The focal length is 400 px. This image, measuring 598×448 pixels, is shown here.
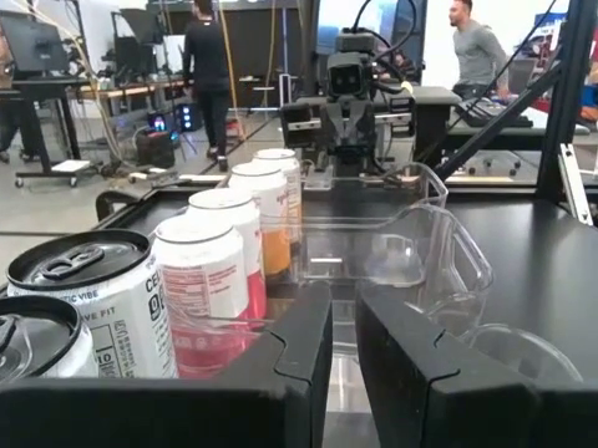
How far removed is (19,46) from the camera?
352.1 cm

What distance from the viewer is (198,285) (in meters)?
0.264

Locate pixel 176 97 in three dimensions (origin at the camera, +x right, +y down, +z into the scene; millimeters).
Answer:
(-1452, -1500, 4839)

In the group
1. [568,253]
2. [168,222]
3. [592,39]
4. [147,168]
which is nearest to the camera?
[168,222]

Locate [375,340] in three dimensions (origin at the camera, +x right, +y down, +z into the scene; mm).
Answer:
(16, 24, 82)

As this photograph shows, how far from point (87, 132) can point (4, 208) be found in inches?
56.90

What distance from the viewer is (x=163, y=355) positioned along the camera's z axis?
0.193 meters

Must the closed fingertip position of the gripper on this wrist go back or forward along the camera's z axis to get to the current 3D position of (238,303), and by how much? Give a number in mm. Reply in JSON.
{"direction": "forward", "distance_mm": 182}

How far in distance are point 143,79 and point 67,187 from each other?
1.376 m

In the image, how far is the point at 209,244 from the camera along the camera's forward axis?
0.270 meters

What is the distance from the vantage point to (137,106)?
4.652 meters

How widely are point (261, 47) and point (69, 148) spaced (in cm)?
245.3

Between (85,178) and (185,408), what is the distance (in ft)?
15.530

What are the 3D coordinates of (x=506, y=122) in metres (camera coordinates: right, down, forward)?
(0.357, -0.175, 0.681)

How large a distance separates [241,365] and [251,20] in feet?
17.634

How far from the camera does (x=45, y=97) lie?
11.949ft

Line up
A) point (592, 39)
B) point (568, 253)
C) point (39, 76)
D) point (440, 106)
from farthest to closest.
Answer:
point (39, 76)
point (440, 106)
point (592, 39)
point (568, 253)

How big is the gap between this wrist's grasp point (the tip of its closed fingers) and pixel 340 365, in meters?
0.230

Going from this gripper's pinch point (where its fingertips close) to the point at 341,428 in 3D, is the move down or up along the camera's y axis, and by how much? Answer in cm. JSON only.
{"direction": "down", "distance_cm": 11.5}

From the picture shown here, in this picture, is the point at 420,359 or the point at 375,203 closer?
the point at 420,359

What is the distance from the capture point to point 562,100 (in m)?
0.655

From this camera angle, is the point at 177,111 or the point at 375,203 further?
the point at 177,111

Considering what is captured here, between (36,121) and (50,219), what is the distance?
1.305 meters

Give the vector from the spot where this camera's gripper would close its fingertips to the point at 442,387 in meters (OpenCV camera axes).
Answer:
(0.007, 0.003, -0.053)

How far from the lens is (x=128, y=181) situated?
402.6 cm

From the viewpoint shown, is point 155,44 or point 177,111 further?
point 177,111

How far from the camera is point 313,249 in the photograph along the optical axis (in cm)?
51.8
